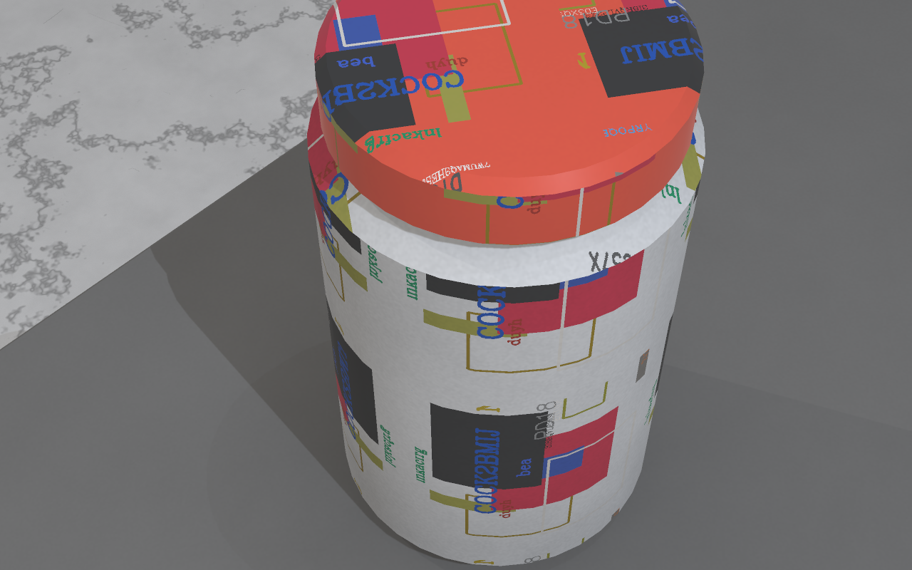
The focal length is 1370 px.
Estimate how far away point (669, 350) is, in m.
0.330
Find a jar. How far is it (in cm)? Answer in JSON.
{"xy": [502, 256], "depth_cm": 21.3}
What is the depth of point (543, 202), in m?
0.203
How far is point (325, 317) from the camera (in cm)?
33.6
